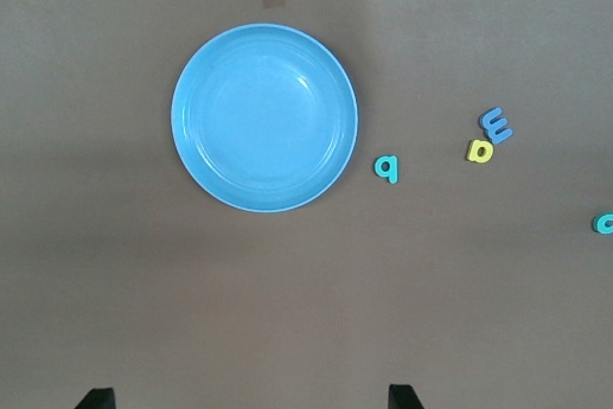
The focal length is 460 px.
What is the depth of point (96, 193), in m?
0.54
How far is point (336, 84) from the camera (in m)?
0.49
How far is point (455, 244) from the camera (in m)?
0.55
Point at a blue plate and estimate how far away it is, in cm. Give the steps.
Position in the image: (265, 117)
Edge pixels: (265, 24), (265, 211)
Size in pixels = 211 − 24 = 187 px
Actual size ≈ 19.7 cm
Depth = focal length × actual size ÷ size in pixels = 460 × 19.7 ÷ 187 = 48.5 cm
